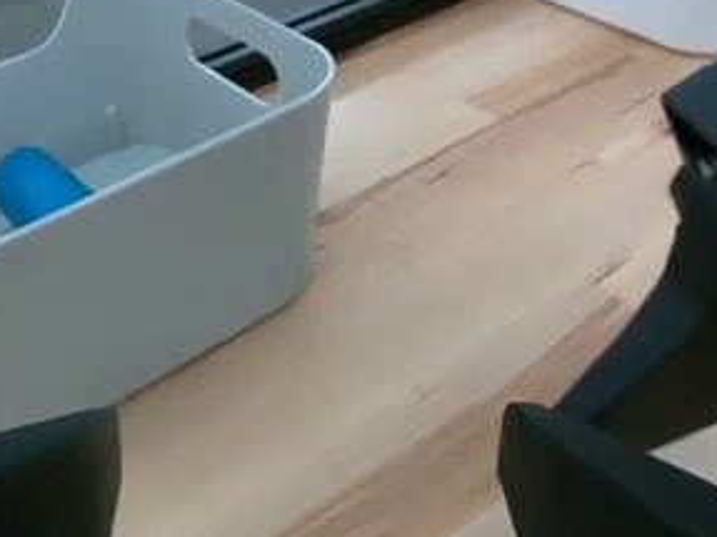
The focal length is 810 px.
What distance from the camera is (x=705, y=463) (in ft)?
0.789

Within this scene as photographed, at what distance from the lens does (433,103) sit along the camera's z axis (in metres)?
0.385

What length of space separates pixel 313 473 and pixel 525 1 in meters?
0.328

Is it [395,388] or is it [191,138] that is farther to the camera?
[191,138]

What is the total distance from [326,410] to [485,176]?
0.138 metres

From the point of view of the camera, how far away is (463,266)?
30.1 cm

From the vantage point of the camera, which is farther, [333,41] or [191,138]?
[333,41]

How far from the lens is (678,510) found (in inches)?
3.06

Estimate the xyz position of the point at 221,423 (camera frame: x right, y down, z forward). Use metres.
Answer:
(-0.042, 0.047, 0.243)

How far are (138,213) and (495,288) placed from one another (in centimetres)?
13.8

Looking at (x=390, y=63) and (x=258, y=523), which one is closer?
(x=258, y=523)

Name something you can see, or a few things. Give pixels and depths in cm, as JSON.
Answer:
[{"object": "blue cylinder", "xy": [33, 183], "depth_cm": 29.9}]

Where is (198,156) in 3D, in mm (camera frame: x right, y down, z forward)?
(-42, -29, 209)

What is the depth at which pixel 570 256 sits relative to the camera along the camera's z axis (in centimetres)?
30.7

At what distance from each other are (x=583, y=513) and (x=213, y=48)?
33.6 cm

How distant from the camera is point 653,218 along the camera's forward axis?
0.324 m

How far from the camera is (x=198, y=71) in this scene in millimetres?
301

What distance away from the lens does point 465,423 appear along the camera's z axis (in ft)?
0.812
